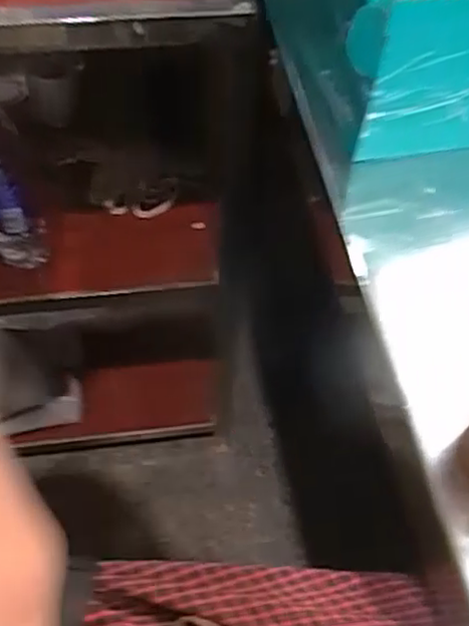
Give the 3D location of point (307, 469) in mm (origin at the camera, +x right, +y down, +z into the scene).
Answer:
(136, 300, 1175)

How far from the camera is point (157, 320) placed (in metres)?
1.144

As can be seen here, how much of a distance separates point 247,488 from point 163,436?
0.179 metres

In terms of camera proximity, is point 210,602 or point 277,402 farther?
point 277,402

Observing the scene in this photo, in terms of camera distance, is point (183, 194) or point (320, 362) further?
point (320, 362)

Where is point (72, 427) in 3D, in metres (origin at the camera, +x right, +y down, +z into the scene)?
(-0.275, 0.203, 1.088)

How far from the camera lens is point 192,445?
1.177 m

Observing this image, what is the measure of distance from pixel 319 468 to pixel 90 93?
2.285 ft

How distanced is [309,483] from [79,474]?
426 mm

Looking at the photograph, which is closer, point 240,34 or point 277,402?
point 240,34

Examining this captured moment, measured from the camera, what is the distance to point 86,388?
1247 millimetres

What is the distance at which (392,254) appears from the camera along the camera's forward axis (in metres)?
0.606

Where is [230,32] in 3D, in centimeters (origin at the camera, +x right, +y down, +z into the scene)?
(-0.4, -23.1, 64.7)

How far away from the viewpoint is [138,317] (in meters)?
1.139

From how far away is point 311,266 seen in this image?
105.5 cm

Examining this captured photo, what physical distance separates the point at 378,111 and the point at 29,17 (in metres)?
0.315

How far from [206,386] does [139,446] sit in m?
0.171

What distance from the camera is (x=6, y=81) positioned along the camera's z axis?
1.104 metres

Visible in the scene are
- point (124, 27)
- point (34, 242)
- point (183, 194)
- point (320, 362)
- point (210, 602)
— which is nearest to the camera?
point (210, 602)

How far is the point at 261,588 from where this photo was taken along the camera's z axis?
1.169 feet

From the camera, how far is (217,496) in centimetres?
114.1

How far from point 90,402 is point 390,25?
3.154 feet

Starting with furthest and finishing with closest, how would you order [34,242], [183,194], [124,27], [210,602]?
[183,194]
[34,242]
[124,27]
[210,602]
